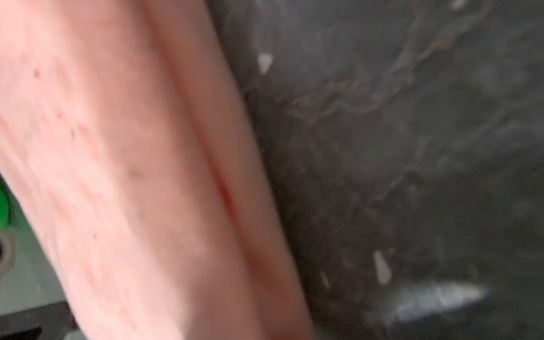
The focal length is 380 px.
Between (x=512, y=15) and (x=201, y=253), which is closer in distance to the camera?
(x=512, y=15)

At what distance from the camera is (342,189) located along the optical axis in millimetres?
75

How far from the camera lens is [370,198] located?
0.071 metres

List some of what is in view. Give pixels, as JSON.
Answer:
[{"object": "bunched cloth", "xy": [102, 108]}]

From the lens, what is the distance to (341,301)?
0.291 feet

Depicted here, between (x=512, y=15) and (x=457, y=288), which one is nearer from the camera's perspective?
(x=512, y=15)

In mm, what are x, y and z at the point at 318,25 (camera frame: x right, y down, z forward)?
(8, -23, 64)

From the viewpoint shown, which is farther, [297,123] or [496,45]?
[297,123]

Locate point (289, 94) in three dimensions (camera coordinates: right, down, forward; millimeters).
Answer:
(3, -14, 75)

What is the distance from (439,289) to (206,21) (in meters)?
0.065

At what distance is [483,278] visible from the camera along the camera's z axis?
0.061 metres

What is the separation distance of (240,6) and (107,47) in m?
0.026

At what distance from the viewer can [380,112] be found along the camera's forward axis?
63 millimetres

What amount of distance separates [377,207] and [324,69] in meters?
0.026

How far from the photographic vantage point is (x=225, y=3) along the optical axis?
0.076m

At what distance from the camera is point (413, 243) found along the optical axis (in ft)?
0.224

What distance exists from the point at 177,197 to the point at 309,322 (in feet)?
0.131

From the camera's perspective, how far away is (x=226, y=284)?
0.079 m
